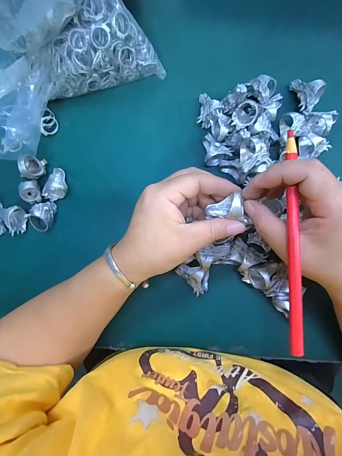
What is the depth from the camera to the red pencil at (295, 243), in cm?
19.3
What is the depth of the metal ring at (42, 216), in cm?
30.2
